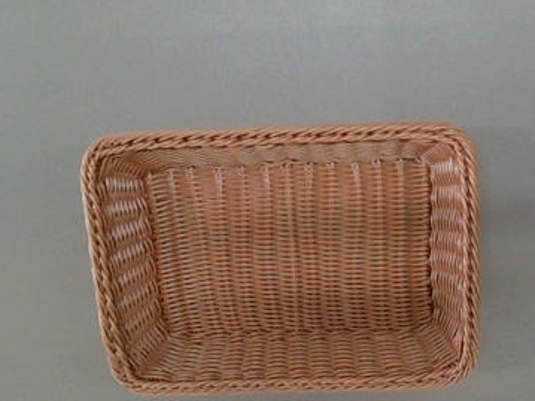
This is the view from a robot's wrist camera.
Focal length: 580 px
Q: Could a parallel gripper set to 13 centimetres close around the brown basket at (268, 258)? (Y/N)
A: N.
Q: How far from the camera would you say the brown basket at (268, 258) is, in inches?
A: Roughly 22.1 inches.
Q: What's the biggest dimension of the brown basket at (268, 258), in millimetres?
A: Roughly 336 millimetres.
